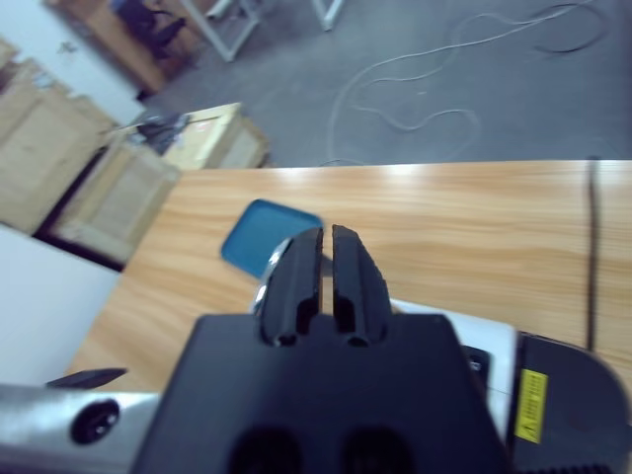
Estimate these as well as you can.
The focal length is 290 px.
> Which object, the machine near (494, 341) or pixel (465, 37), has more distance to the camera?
Pixel (465, 37).
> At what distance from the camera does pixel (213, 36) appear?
3.03 meters.
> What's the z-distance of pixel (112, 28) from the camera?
3.04 meters.
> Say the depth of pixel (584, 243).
0.38 meters.
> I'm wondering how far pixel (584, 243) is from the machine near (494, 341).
0.30 meters.
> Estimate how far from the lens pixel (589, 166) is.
0.41 meters.
